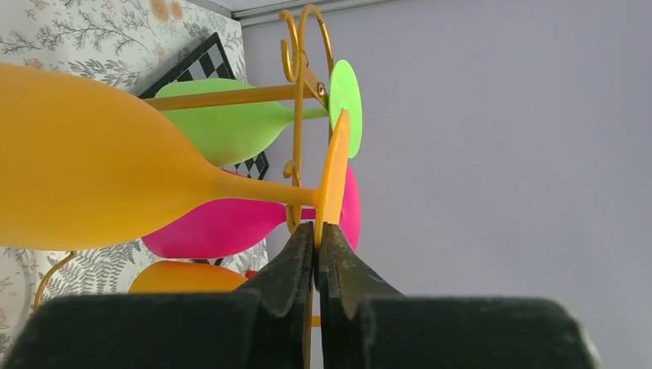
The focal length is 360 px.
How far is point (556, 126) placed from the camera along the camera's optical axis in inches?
26.29

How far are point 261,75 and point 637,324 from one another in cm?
91.8

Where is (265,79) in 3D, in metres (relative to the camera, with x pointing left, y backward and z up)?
(0.137, -0.813, 0.237)

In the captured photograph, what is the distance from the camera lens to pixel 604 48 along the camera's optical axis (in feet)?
2.051

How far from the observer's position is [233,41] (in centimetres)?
75.2

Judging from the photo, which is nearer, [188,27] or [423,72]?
[188,27]

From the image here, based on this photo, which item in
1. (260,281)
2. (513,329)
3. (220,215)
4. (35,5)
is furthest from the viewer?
(35,5)

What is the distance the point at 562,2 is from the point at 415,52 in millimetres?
261

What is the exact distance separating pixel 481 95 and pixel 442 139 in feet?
0.357

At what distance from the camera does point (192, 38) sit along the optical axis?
62.8cm

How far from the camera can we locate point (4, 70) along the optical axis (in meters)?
0.107

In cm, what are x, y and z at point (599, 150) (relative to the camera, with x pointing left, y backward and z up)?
(-50.1, -65.4, 6.3)

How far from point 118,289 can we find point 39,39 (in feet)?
1.032

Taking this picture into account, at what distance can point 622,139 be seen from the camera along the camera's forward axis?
64.1 centimetres

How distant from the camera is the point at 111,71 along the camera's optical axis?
18.46 inches

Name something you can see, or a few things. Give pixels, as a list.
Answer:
- wine glass rack [297, 88]

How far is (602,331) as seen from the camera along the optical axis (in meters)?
0.715

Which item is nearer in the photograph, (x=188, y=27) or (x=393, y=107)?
(x=188, y=27)
